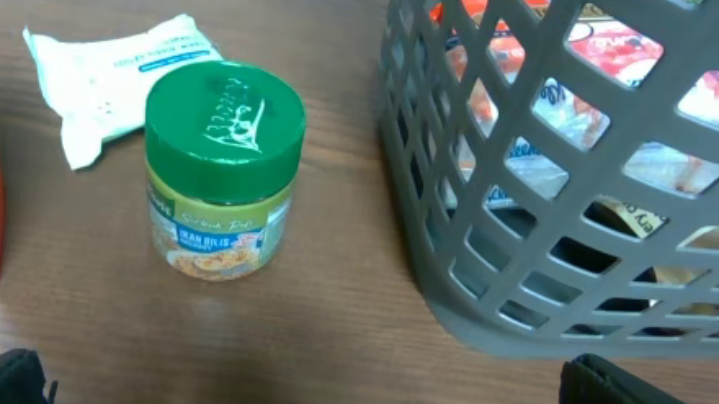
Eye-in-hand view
Were the wrist camera rolled upside down about its lens axis, would the white wipes pack located at <97, 76> show up to the left or right of the green-lidded jar located at <224, 110>?
Right.
To reach the green-lidded jar located at <224, 110> from the image centre, should the gripper move towards or away from the image's right edge?
Away from.
Looking through the wrist camera, on which side of the gripper would you not find the white wipes pack located at <97, 76>: left or right?
Right.
